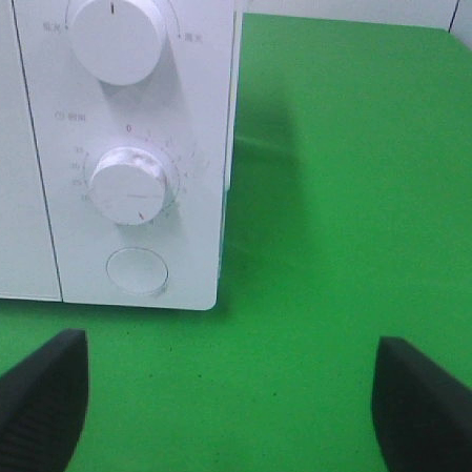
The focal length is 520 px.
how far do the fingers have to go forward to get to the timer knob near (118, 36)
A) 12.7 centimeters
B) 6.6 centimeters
A) 12.7 centimeters
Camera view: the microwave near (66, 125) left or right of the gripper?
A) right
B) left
B) left
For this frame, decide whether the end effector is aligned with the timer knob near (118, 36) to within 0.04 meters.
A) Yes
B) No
B) No
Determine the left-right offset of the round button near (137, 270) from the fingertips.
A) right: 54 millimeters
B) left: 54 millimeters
B) left: 54 millimeters
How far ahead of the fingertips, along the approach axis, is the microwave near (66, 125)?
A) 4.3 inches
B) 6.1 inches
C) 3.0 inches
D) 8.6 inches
B) 6.1 inches
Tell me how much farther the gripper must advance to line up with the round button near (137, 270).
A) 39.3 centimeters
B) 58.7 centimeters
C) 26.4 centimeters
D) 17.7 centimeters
D) 17.7 centimeters
